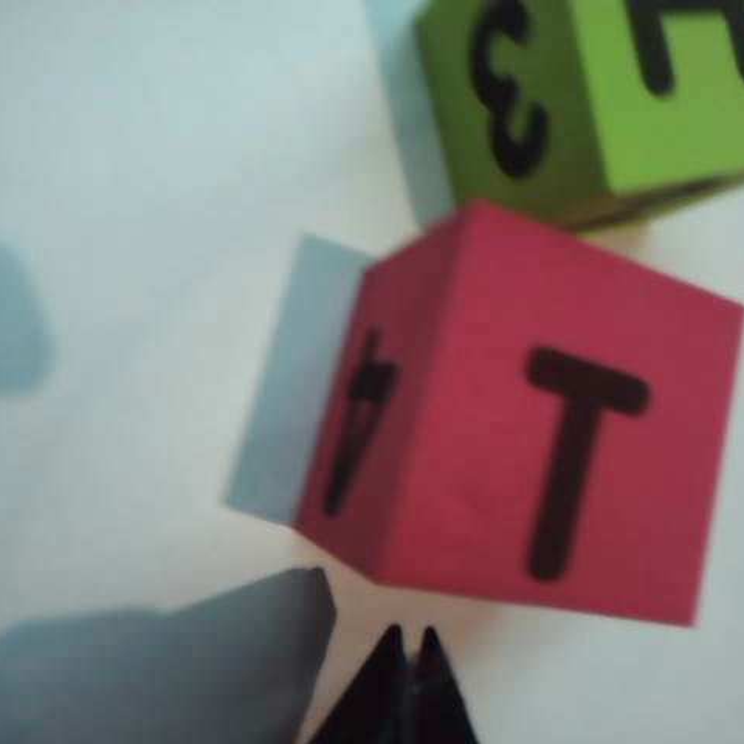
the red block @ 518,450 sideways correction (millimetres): 14 right
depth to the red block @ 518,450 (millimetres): 91
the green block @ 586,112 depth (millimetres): 104
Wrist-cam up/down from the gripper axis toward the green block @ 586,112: up
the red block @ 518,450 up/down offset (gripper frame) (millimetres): 26 up
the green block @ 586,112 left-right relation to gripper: right
